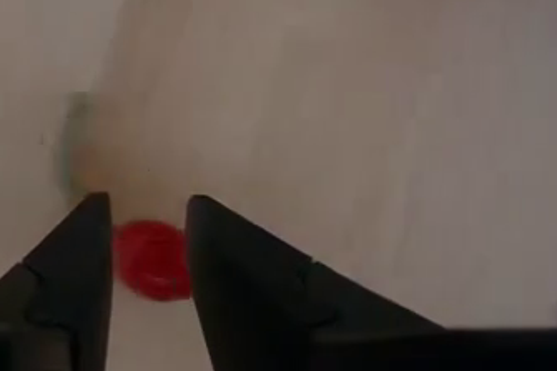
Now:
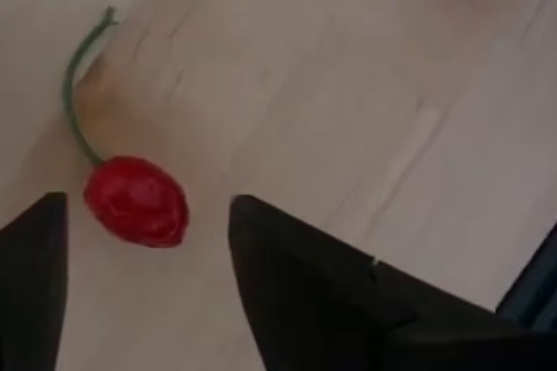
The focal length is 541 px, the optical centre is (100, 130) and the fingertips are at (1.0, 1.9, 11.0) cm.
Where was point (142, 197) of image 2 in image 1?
[153, 256]
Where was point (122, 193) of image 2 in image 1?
[134, 258]
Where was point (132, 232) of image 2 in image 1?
[154, 291]
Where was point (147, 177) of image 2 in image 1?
[153, 238]
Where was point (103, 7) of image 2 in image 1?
[75, 92]
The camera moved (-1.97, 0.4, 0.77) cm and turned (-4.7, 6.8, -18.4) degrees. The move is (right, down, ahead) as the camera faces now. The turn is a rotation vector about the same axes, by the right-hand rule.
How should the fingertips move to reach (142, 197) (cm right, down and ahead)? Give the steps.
Match in image 1: (153, 256)
Lens distortion: small
Corrected for the turn = (153, 256) rotated by (4.7, -6.8, 18.4) degrees = (55, 211)
Shift in x = 55 − 142 = -87 px
Pixels from centre = 55 − 100 = -45 px
Depth = (focal length × move right − pixels from centre × move ahead) ÷ shift = (541 × (-1.97) − (-45) × 0.77) ÷ (-87) = (-1065.77 − (-34.65)) ÷ (-87) = -1031.12 ÷ (-87) = 11.9 cm
Right of the camera = (x − centre x) × depth ÷ focal length = (142 − 100) × 11.9 ÷ 541 = 0.9 cm
Down from the camera = (y − centre y) × depth ÷ focal length = (197 − 130) × 11.9 ÷ 541 = 1.5 cm
From the fingertips = (right, down, depth) − fingertips = (0.9, 1.5, 11.9) − (1.0, 1.9, 11.0) = (-0.1, -0.4, 0.9) cm
Is that point where the fingertips would close? maybe
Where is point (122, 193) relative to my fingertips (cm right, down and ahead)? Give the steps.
Match in image 1: (134, 258)
Lens distortion: small
Corrected for the turn = (134, 258) rotated by (4.7, -6.8, 18.4) degrees = (36, 207)
Shift in x = 36 − 122 = -86 px
Pixels from centre = 36 − 100 = -64 px
Depth = (focal length × move right − pixels from centre × move ahead) ÷ shift = (541 × (-1.97) − (-64) × 0.77) ÷ (-86) = (-1065.77 − (-49.28)) ÷ (-86) = -1016.49 ÷ (-86) = 11.8 cm
Right of the camera = (x − centre x) × depth ÷ focal length = (122 − 100) × 11.8 ÷ 541 = 0.5 cm
Down from the camera = (y − centre y) × depth ÷ focal length = (193 − 130) × 11.8 ÷ 541 = 1.4 cm
From the fingertips = (right, down, depth) − fingertips = (0.5, 1.4, 11.8) − (1.0, 1.9, 11.0) = (-0.5, -0.5, 0.8) cm
Is that point where the fingertips would close? maybe
